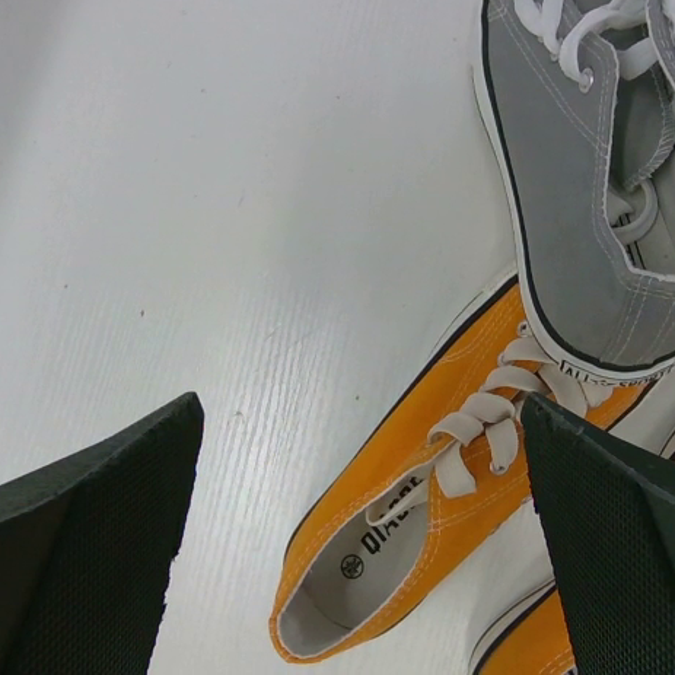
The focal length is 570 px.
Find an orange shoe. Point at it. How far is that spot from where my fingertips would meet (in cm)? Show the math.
Where the fingertips would meet: at (359, 407), depth ≈ 14.9 cm
Orange shoe: at (438, 477), depth ≈ 22.3 cm
Ahead = object depth - fingertip depth = 22.3 - 14.9 = 7.4 cm
Right of the fingertips ≈ 3.0 cm
Down from the fingertips ≈ 3.8 cm
Straight-line distance = sqrt(ahead^2 + right^2 + down^2) = sqrt(7.4^2 + 3.0^2 + 3.8^2) = 8.8 cm
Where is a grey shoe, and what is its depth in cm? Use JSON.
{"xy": [597, 146], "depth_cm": 21.2}
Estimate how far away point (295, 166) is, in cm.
32.7
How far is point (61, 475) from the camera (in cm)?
9.3
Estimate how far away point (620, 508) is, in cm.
9.1
